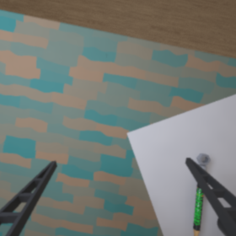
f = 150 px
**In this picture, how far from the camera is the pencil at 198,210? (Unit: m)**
0.180 metres

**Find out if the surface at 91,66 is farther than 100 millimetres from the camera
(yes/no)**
yes

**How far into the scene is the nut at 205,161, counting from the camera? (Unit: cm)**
18.6 centimetres

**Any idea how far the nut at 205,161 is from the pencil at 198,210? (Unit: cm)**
6.3 centimetres

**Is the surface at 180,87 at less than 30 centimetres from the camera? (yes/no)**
yes

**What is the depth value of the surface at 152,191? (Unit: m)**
0.190 metres

